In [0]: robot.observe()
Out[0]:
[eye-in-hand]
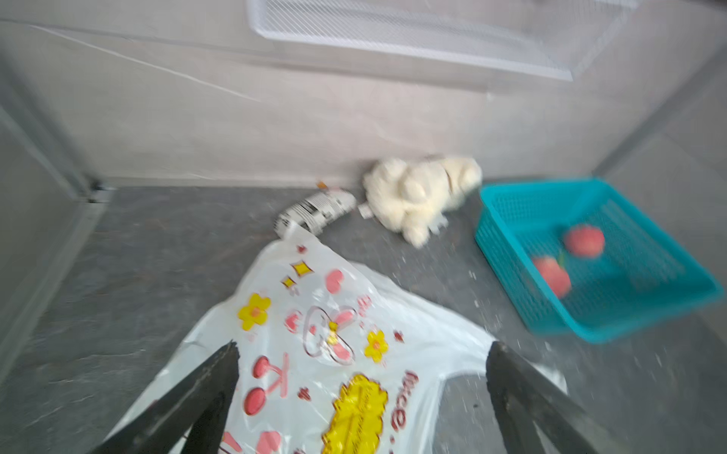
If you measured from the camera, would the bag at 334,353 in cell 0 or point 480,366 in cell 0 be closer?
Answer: The bag at 334,353 in cell 0.
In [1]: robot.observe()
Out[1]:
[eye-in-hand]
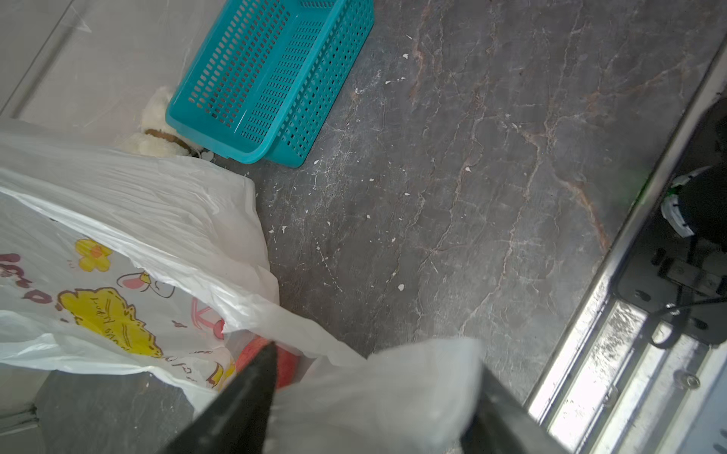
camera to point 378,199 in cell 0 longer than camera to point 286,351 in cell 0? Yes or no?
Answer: Yes.
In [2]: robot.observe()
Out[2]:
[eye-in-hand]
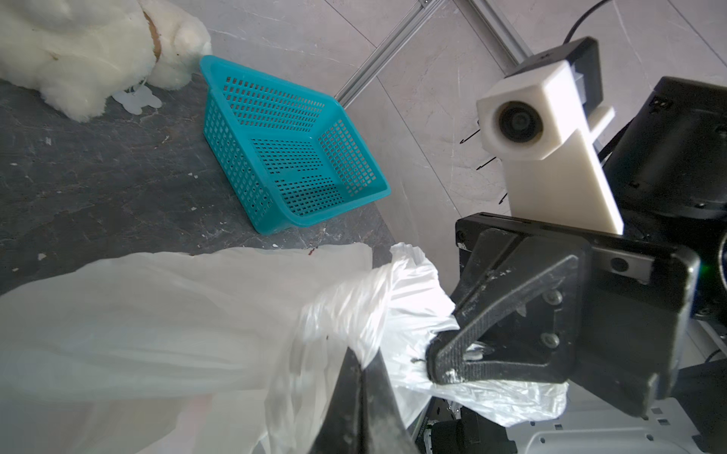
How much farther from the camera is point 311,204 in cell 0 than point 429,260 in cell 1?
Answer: 6.2 in.
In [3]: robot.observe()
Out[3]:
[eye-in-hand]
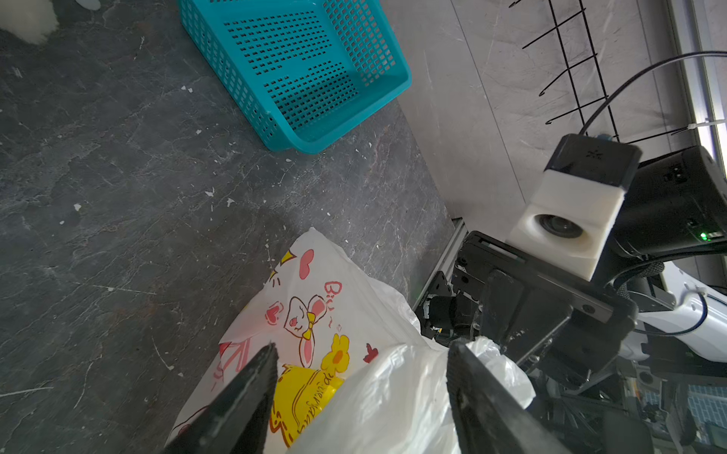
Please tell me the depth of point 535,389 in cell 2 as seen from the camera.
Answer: About 4.7 in.
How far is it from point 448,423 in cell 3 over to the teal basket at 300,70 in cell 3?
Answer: About 19.6 in.
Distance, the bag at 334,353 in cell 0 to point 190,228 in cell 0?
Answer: About 12.5 in.
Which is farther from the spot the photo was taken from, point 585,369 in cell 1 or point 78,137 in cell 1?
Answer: Point 78,137 in cell 1.
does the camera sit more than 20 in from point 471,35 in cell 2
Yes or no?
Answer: Yes.
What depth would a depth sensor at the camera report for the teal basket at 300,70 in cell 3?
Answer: About 17.9 in.
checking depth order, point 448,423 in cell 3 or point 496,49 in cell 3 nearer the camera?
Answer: Point 448,423 in cell 3.
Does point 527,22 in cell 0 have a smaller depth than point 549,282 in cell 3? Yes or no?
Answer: No.
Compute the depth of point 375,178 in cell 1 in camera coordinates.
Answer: About 14.1 in.
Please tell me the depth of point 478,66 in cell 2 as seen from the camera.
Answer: About 25.7 in.
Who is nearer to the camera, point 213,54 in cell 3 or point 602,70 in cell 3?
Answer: Point 213,54 in cell 3.
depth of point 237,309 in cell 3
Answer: About 12.4 in.
